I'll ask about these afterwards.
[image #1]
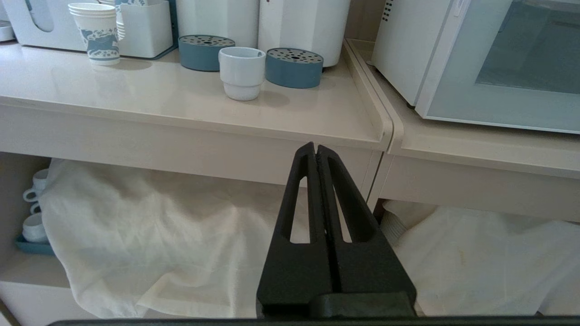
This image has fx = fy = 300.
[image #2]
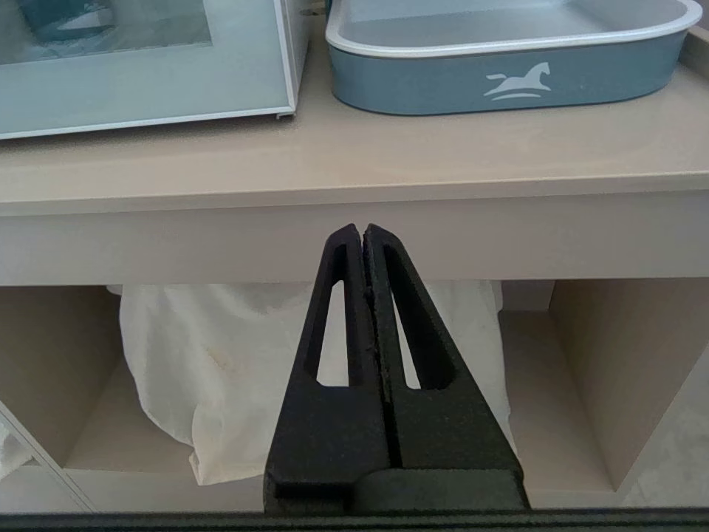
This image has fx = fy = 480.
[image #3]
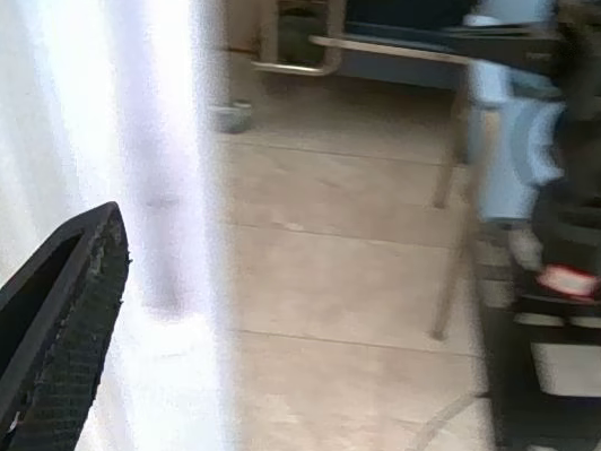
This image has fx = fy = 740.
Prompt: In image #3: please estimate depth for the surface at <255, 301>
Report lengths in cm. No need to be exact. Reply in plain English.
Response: It's roughly 166 cm from the lens.

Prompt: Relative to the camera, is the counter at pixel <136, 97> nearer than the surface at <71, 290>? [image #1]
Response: yes

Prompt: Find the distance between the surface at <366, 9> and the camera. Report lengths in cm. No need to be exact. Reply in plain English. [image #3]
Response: Close to 215 cm.

